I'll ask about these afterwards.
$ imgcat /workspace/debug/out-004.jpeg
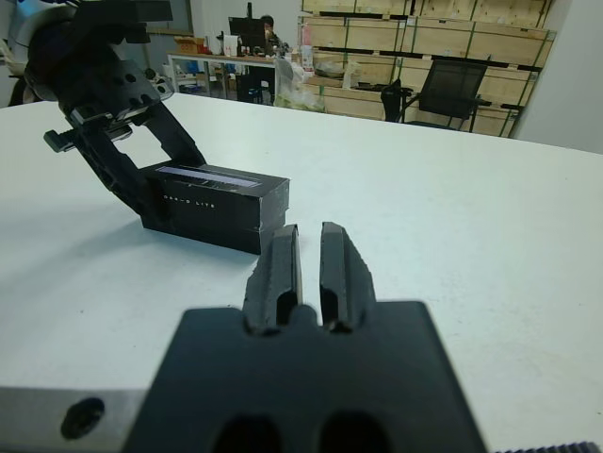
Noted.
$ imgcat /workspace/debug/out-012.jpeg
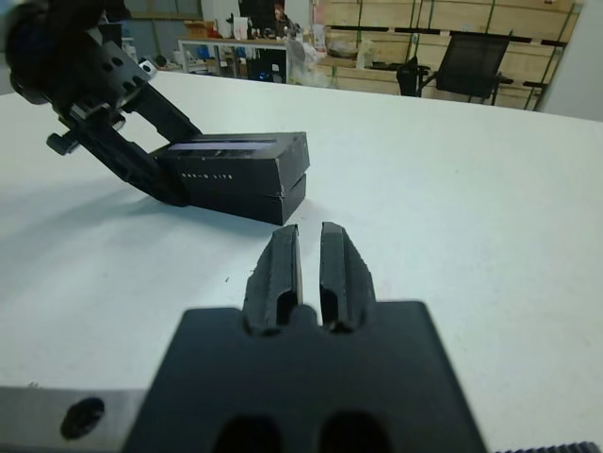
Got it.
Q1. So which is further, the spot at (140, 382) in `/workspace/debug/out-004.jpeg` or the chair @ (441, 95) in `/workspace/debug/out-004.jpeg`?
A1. chair @ (441, 95) in `/workspace/debug/out-004.jpeg`

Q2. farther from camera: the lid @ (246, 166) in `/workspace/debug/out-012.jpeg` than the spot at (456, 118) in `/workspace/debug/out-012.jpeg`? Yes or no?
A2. No.

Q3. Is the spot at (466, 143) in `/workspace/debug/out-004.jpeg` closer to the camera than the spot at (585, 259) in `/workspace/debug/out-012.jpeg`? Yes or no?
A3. No.

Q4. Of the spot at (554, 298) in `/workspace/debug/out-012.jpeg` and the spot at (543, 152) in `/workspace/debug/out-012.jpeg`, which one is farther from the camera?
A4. spot at (543, 152) in `/workspace/debug/out-012.jpeg`

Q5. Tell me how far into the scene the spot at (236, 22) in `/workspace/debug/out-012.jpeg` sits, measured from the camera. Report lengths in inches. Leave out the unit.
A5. 114.9

